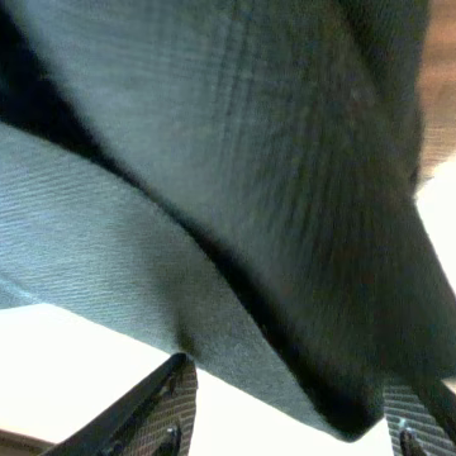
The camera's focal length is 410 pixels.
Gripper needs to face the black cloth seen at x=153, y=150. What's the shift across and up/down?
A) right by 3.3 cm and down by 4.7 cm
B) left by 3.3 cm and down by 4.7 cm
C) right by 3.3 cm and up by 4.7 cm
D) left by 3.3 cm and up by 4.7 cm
D
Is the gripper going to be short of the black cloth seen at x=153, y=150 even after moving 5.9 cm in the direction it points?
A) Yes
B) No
B
